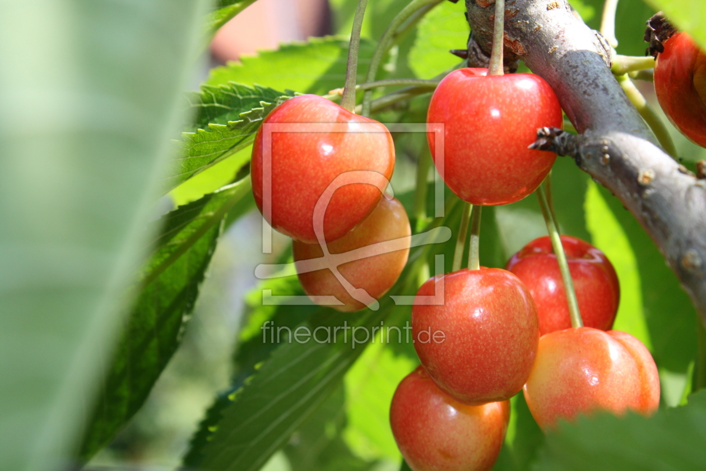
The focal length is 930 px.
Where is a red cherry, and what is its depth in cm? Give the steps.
Position in the image: (320, 166)
Edge pixels: (284, 233), (349, 111)
Size in pixels = sqrt((349 - 284)**2 + (233 - 111)**2) = 138 px
Real size ~ 2.1 cm
Distance = focal length * real size / size in pixels = 930 * 2.1 / 138 = 14.2 cm
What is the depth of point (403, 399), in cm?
16.1
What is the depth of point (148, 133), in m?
0.085
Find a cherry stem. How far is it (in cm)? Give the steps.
Position in the image: (559, 254)
Edge pixels: (540, 185), (579, 326)
Size in pixels = sqrt((579 - 540)**2 + (326 - 185)**2) = 146 px
Real size ~ 2.5 cm
Distance = focal length * real size / size in pixels = 930 * 2.5 / 146 = 15.9 cm
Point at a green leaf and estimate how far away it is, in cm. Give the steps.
Position in the image: (161, 309)
Edge pixels: (87, 457), (247, 178)
Size in pixels = sqrt((247 - 87)**2 + (457 - 178)**2) = 322 px
Real size ~ 6.4 cm
Distance = focal length * real size / size in pixels = 930 * 6.4 / 322 = 18.5 cm
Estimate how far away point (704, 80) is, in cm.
13.6
